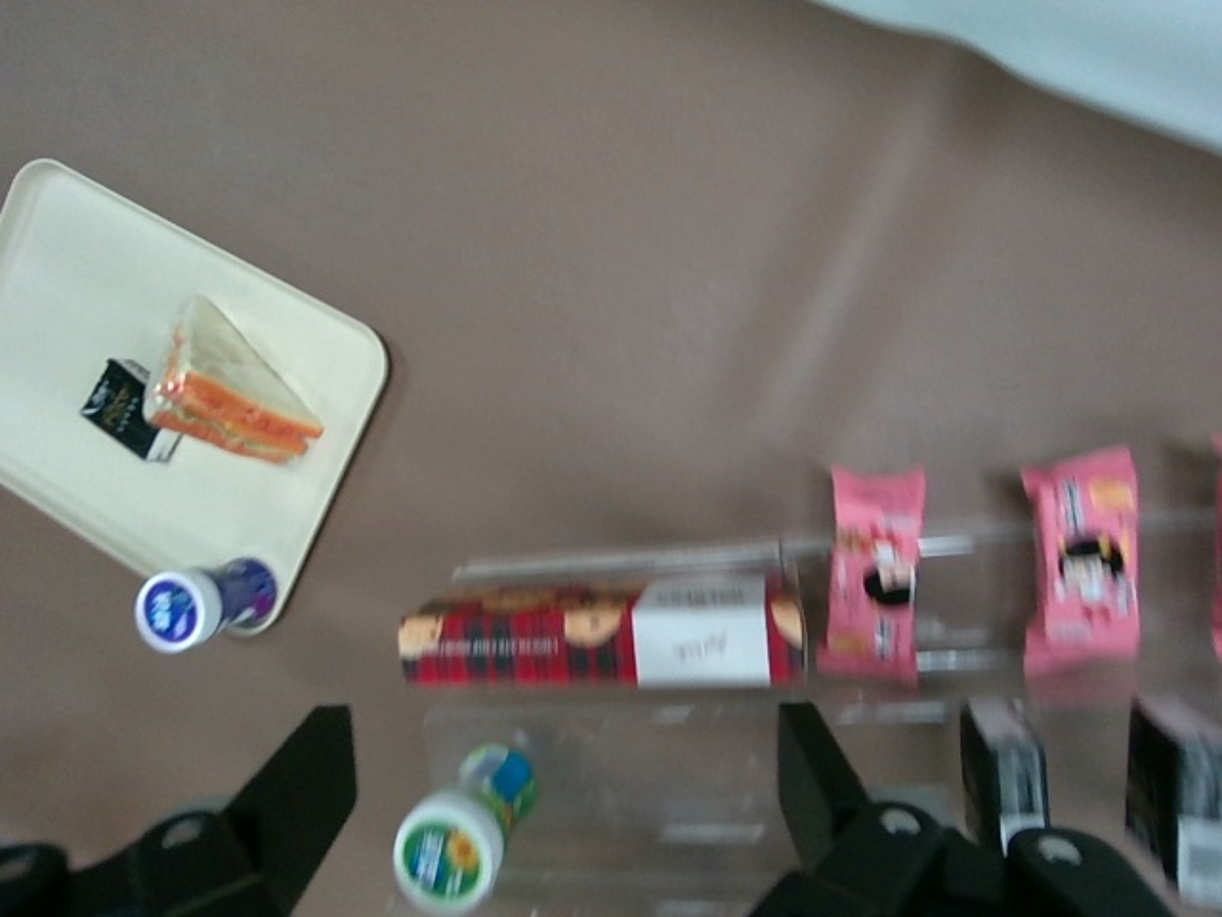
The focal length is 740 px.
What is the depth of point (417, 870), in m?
0.38
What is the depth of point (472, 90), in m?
0.54
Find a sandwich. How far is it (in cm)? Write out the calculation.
Position in the image: (214, 392)
Edge pixels: (170, 349), (274, 463)
Span in the image = sqrt((274 - 170)**2 + (463 - 349)**2) = 154 px
Real span ~ 11.1 cm
Depth = focal length * real span / span in the image = 740 * 11.1 / 154 = 53.3 cm
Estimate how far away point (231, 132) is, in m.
0.58
